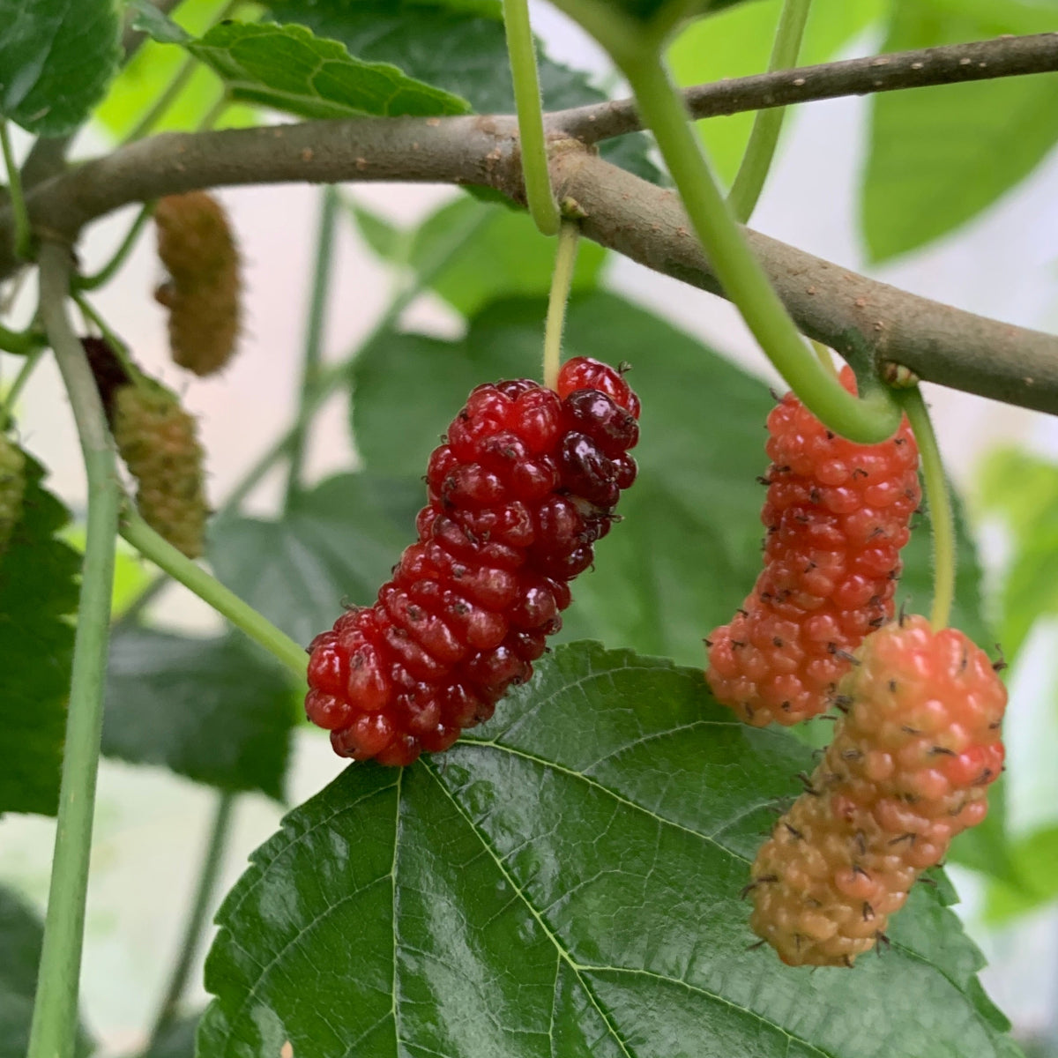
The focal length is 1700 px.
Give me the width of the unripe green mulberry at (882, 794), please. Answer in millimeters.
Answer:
10 mm.
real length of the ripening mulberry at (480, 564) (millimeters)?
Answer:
33 mm.
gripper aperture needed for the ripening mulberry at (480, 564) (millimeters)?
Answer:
12 mm.
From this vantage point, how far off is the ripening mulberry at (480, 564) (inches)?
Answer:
4.7 in.
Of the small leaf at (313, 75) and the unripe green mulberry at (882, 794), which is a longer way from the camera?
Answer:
The small leaf.
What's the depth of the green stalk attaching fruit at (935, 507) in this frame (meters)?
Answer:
0.113 m.
